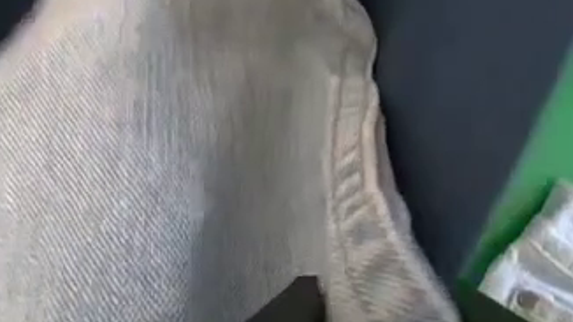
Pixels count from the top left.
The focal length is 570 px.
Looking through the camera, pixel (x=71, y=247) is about 12.0 cm away.
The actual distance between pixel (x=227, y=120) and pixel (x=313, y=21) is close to 3.6 cm.
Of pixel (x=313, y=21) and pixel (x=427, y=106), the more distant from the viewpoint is pixel (x=313, y=21).
